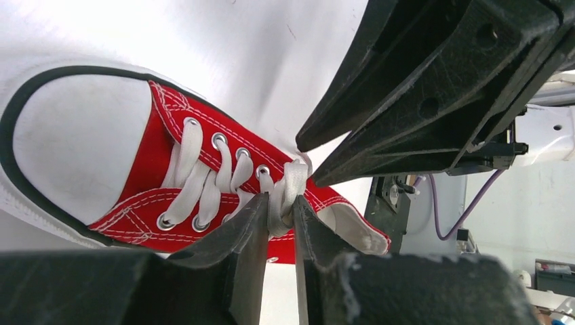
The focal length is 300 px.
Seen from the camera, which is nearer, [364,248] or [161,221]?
[161,221]

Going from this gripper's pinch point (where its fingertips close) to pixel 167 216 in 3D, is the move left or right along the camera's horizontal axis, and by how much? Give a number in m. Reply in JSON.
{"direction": "left", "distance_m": 0.050}

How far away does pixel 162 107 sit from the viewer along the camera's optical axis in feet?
0.434

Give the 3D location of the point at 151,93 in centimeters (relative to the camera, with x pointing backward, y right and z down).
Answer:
(-13.2, -6.3, -3.3)

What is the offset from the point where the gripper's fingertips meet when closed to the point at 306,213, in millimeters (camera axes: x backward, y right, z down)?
(39, 10, 1)

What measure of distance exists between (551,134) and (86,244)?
1.387 feet

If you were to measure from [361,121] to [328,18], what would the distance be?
7.46 inches

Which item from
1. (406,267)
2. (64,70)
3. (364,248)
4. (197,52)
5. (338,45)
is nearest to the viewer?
(406,267)

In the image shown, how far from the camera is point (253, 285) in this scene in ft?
0.319

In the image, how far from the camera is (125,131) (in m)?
0.120

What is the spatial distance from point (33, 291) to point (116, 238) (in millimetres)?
104

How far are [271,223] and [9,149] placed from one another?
10.7 centimetres

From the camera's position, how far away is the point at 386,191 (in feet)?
1.358

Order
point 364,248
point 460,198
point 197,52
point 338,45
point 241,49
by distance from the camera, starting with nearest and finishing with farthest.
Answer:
1. point 197,52
2. point 241,49
3. point 364,248
4. point 338,45
5. point 460,198

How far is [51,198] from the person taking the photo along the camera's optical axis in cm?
10.2

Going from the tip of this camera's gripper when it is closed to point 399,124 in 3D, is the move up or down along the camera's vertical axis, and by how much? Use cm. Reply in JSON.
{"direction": "up", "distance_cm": 3.5}

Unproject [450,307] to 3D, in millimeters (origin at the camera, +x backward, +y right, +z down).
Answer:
(-30, 16, 15)

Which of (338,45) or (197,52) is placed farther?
(338,45)

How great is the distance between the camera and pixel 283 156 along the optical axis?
0.188 m

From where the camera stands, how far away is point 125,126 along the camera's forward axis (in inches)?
4.70

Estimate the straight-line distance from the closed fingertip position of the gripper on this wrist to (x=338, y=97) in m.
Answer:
0.064

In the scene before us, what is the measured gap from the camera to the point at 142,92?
128 mm

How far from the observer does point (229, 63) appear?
0.704 feet

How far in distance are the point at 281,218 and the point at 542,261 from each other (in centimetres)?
259.1

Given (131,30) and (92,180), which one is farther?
(131,30)

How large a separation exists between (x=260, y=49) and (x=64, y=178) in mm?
178

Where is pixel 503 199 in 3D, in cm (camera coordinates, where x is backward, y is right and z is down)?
(-220.0, 160.2, 25.2)
